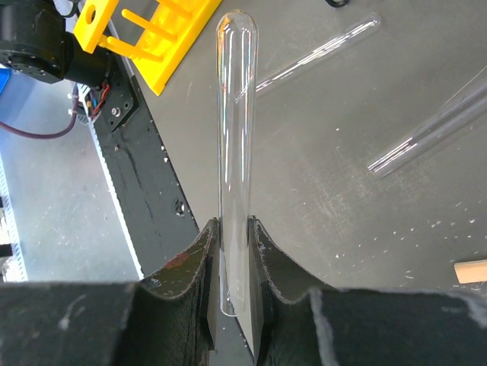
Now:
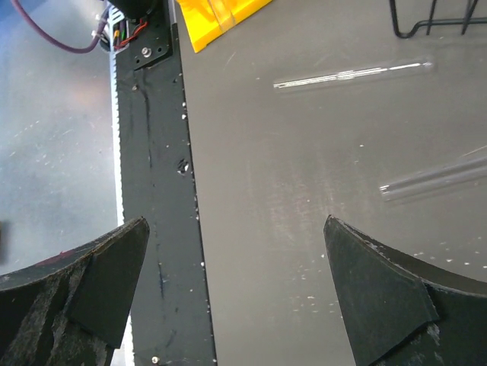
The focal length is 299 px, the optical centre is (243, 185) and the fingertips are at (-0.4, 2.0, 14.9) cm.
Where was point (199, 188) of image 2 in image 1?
[200, 224]
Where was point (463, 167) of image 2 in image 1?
[451, 114]
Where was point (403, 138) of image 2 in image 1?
[377, 106]
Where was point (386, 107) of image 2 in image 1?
[350, 80]
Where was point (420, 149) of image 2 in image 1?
[398, 112]
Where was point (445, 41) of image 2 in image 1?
out of view
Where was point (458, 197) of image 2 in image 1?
[457, 149]
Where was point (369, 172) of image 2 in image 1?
[355, 154]
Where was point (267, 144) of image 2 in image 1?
[246, 160]
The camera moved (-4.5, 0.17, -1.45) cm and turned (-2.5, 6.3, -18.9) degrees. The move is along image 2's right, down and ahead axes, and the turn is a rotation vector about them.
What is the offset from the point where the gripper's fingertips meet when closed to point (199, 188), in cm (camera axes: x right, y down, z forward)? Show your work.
Match in image 1: (200, 224)
Lens distortion: small
With the camera's turn undone = (200, 224) rotated by (2.5, -6.3, 18.9) degrees = (158, 190)
Parallax in x = 158 - 199 = -41 px
Pixels from centre = 158 - 243 = -85 px
Depth = (focal length * move right - pixels from centre * move ahead) / parallax = (299 * (-4.5) - (-85) * (-1.45)) / (-41) = (-1345.5 - 123.25) / (-41) = -1468.75 / (-41) = 35.8 cm
Right of the camera = (x - centre x) * depth / focal length = (199 - 243) * 35.8 / 299 = -5.3 cm
Down from the camera = (y - centre y) * depth / focal length = (188 - 185) * 35.8 / 299 = 0.4 cm
Offset = (right, down, depth) - fingertips = (-5.3, 0.4, 35.8) - (-0.4, 2.0, 14.9) = (-4.9, -1.6, 20.9) cm
Would the fingertips close on that exact spot? no
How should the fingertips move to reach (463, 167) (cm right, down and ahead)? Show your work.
Match in image 1: (451, 114)
Lens distortion: small
With the camera's turn undone = (451, 114) rotated by (2.5, -6.3, 18.9) degrees = (420, 168)
Parallax in x = 420 - 463 = -43 px
Pixels from centre = 420 - 243 = 177 px
Depth = (focal length * move right - pixels from centre * move ahead) / parallax = (299 * (-4.5) - 177 * (-1.45)) / (-43) = (-1345.5 - (-256.65)) / (-43) = -1088.85 / (-43) = 25.3 cm
Right of the camera ~ 18.9 cm
Down from the camera ~ -1.6 cm
Offset = (right, down, depth) - fingertips = (18.9, -1.6, 25.3) - (-0.4, 2.0, 14.9) = (19.3, -3.6, 10.4) cm
Would the fingertips close on that exact spot? no
